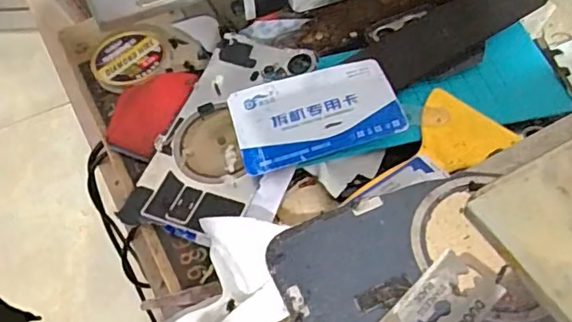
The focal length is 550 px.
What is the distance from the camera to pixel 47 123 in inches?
65.28

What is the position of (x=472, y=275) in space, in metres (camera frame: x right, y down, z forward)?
(0.060, 0.037, 0.178)

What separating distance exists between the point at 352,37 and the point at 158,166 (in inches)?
5.55

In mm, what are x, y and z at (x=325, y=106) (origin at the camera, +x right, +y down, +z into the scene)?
(21, -29, 295)

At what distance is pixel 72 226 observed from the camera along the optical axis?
4.861ft

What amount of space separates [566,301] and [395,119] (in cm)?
17.4

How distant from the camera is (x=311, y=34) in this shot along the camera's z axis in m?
0.338

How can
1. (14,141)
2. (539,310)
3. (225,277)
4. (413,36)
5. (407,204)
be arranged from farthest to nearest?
(14,141) > (413,36) > (225,277) > (407,204) > (539,310)

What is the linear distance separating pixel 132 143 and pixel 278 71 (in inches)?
3.69

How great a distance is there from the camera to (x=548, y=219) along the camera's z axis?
129mm

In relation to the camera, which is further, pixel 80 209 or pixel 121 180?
pixel 80 209

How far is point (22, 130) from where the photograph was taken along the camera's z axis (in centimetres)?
166.5

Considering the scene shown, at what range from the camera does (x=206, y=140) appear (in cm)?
30.6

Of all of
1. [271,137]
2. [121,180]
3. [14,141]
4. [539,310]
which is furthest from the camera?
[14,141]

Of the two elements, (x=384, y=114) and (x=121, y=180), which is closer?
(x=384, y=114)

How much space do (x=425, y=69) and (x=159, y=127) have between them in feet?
0.499

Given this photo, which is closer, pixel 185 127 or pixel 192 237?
pixel 192 237

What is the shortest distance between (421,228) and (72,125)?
63.23 inches

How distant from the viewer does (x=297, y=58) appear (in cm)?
32.5

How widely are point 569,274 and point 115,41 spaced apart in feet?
1.019

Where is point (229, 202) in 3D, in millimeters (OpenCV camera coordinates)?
(-29, 21, 282)

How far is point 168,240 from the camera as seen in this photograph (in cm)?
28.1

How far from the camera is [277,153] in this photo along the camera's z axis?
284 mm
